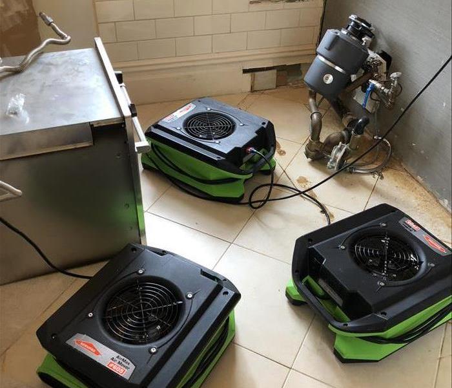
The camera sees the black housing of air mover seen at 367,271 at a depth of 6.2 feet.
The black and green air mover seen at 141,324 appears at a camera distance of 6.0 feet.
In this photo, of the metal pipe seen at 314,118 and the spot at pixel 425,312, the one closer to the camera is the spot at pixel 425,312.
The drain pipe seen at 314,129 appears at a camera distance of 8.2 feet.
The z-distance from the camera to the spot at pixel 53,158 is 6.2 feet.
Measured from the camera, the spot at pixel 239,216 is 7.6 feet away.
